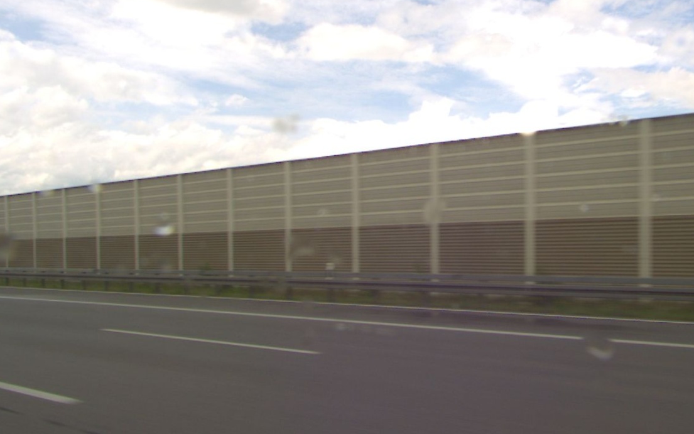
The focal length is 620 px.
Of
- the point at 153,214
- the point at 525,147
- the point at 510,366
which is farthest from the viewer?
the point at 153,214

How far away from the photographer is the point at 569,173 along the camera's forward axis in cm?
2043

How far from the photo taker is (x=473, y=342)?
34.9ft

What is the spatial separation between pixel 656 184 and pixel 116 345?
15848 millimetres

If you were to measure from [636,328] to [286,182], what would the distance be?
64.9 feet

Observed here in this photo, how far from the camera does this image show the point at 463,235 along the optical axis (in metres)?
22.8

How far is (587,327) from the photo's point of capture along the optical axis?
12637 millimetres

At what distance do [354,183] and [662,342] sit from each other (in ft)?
57.2

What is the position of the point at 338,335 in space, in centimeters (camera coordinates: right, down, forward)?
(-14, 219, 1191)

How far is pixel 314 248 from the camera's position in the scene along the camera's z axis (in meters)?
27.9

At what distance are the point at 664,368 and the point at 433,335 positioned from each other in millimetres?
4721

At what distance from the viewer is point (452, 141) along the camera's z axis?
23642 mm

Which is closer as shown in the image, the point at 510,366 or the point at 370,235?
the point at 510,366

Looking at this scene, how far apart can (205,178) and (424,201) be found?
13.7 m

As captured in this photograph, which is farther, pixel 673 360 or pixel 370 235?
pixel 370 235

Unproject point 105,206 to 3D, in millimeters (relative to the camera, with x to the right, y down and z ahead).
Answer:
(-14232, -498, 39468)

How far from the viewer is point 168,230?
3525 cm

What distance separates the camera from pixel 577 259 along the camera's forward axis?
19933mm

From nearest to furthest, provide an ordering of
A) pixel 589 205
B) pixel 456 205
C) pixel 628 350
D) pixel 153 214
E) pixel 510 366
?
pixel 510 366 → pixel 628 350 → pixel 589 205 → pixel 456 205 → pixel 153 214

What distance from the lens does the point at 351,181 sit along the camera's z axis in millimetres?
26849

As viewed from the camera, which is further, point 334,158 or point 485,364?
point 334,158

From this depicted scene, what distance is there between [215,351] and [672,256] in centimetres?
1443

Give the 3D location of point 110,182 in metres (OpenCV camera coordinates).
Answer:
(-13.69, -1.88, 38.85)
